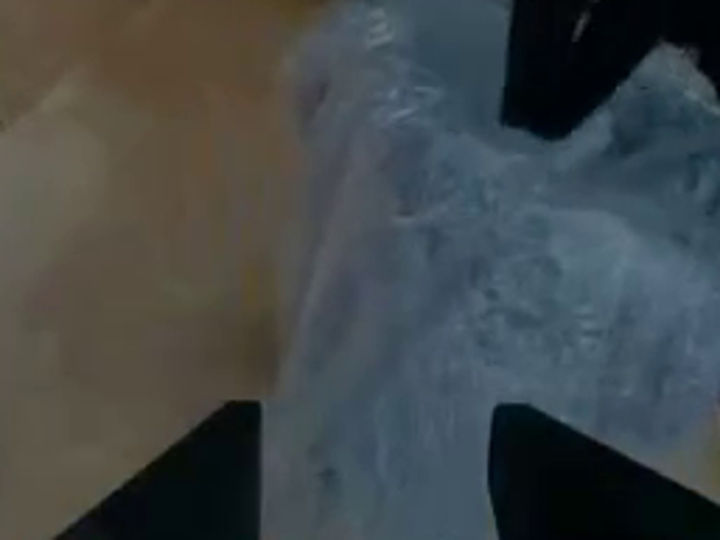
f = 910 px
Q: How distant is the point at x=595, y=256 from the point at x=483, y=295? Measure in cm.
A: 2.0 centimetres
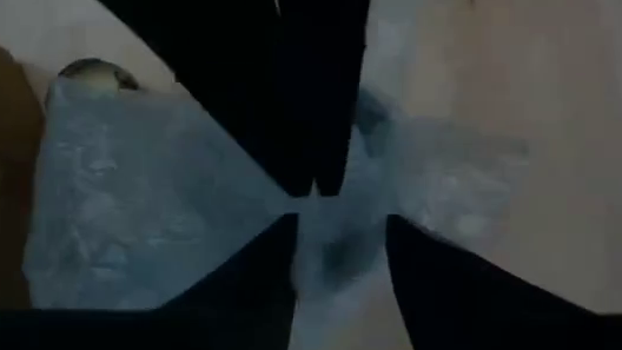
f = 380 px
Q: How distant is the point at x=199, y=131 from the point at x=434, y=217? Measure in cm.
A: 15.2 centimetres
